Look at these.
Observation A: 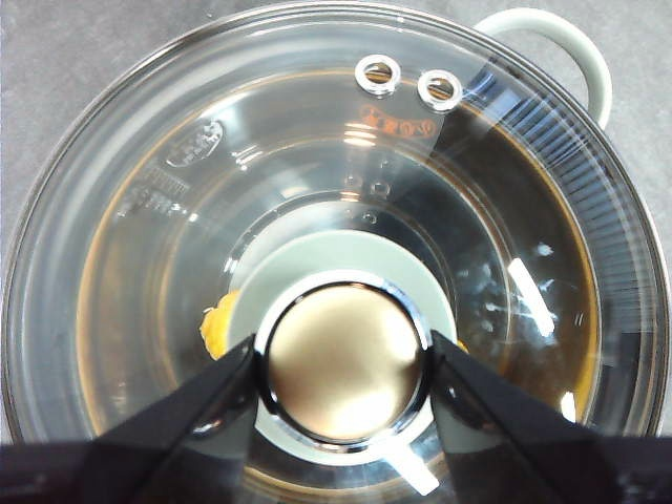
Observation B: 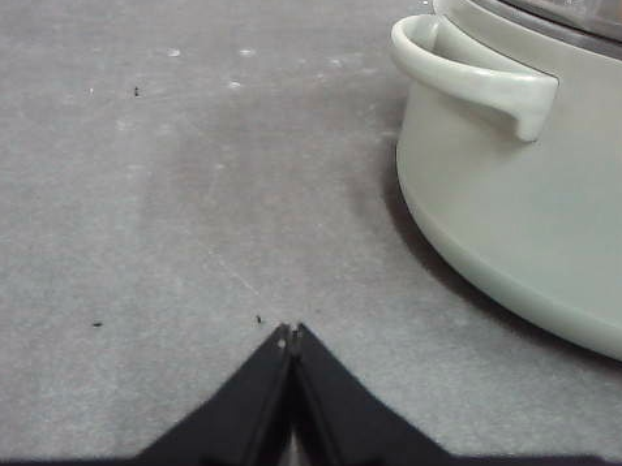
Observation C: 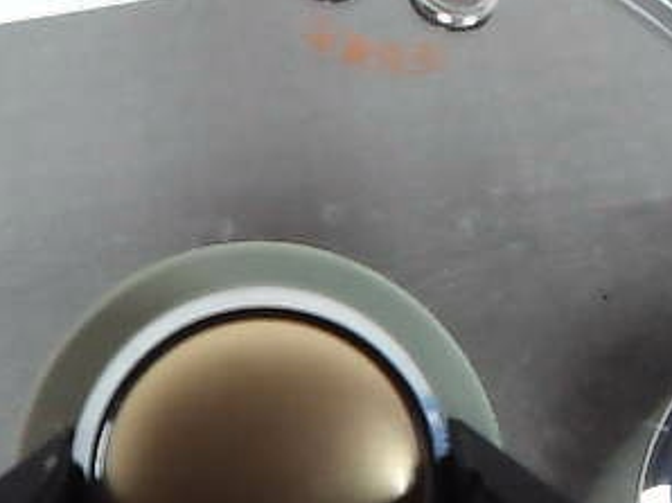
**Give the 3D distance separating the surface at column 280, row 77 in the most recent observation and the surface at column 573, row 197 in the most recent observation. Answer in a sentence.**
It comes to 0.208 meters.

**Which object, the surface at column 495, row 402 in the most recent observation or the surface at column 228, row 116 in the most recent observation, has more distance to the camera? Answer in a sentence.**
The surface at column 228, row 116 in the most recent observation is deeper.

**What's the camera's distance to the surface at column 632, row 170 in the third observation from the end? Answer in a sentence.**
I'd say 0.322 meters.

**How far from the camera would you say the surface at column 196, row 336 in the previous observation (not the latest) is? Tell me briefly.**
Looks like 0.260 meters.

